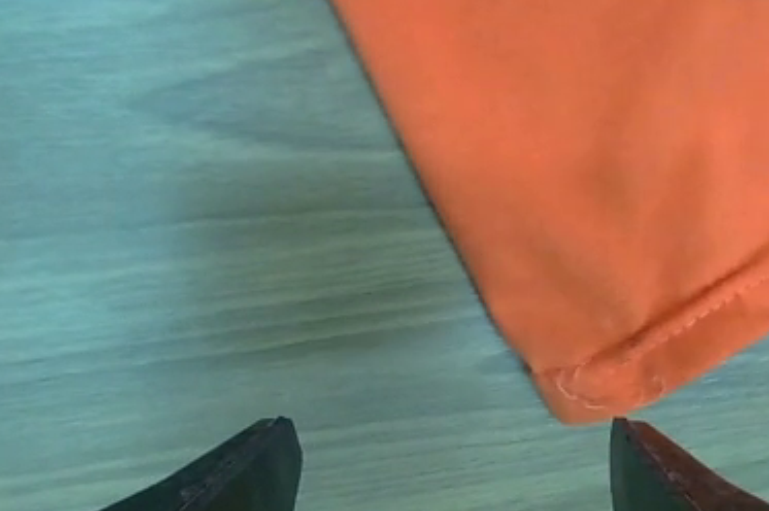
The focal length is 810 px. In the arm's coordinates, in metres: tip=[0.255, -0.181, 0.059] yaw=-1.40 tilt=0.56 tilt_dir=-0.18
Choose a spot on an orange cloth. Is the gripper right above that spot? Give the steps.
Orange cloth: pixel (687, 77)
Where the gripper would land: (416, 343)
Offset right in the image ≈ 0.062 m
Offset up in the image ≈ 0.060 m
Image right, in the arm's axes = (cos(yaw), sin(yaw)) = (cos(-1.40), sin(-1.40)) = (0.170, -0.985)
Image up, in the arm's axes = (-sin(yaw), cos(yaw)) = (0.985, 0.170)
Move = offset right × image right + offset up × image up = 0.062 × (0.170, -0.985) + 0.060 × (0.985, 0.170) = (0.070, -0.051) m
Goal = tip + move = (0.255, -0.181) + (0.070, -0.051) = (0.325, -0.232) m
Distance to move = √(0.070² + (-0.051)²) = 0.087 m
Lined up (within 0.02 m)? 0.087 ≥ 0.02, so no
